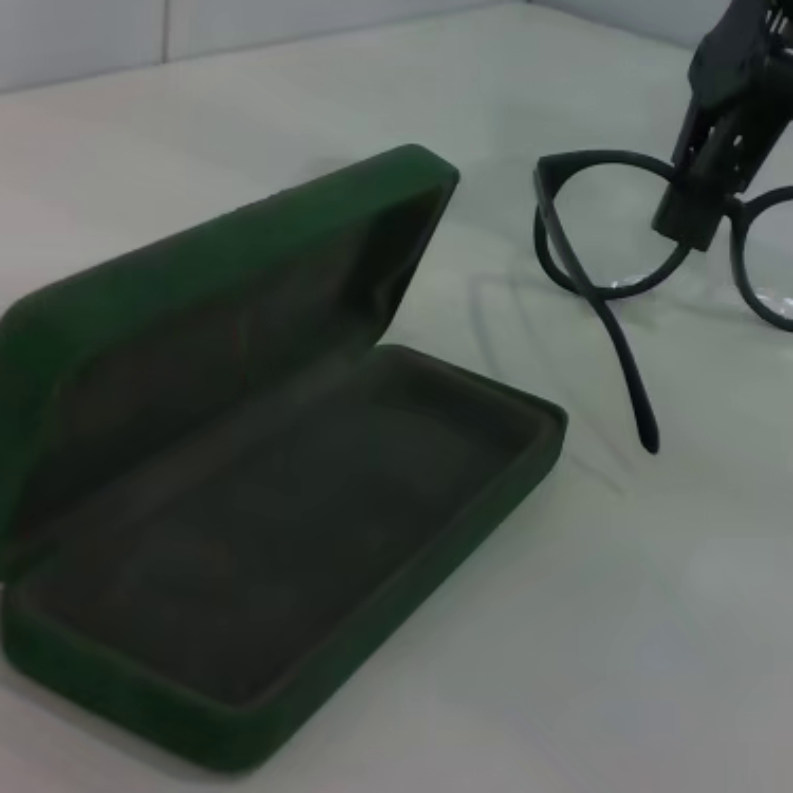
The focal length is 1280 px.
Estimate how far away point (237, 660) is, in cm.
26.2
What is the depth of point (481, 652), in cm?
29.4
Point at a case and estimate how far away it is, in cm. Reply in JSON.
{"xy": [252, 476], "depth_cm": 31.8}
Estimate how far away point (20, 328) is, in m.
0.228
